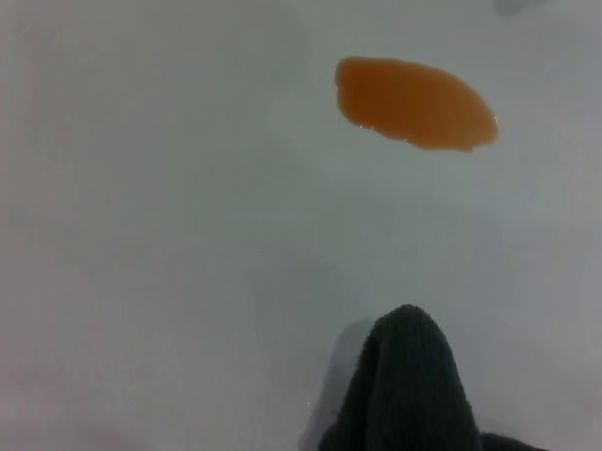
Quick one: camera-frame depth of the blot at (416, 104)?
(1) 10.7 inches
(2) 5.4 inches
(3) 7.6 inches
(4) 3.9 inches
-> 1
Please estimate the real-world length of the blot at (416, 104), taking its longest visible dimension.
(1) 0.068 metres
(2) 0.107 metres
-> 1
